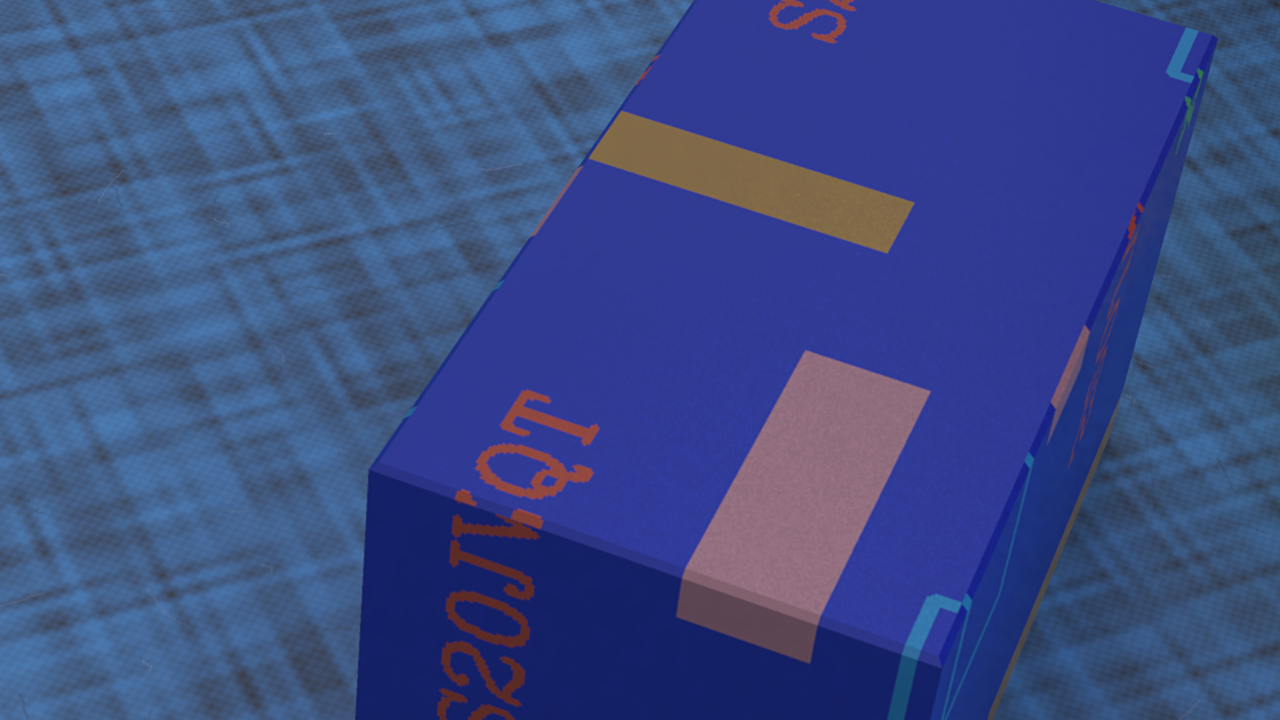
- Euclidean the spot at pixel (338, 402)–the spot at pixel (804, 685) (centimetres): 13.9
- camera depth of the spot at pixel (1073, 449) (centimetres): 40.0
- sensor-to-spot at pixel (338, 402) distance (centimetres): 45.1
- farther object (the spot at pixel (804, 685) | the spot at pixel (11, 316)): spot at pixel (11, 316)
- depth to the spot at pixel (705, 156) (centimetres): 38.2
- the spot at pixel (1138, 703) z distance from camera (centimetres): 42.1
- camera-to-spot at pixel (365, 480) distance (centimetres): 43.9
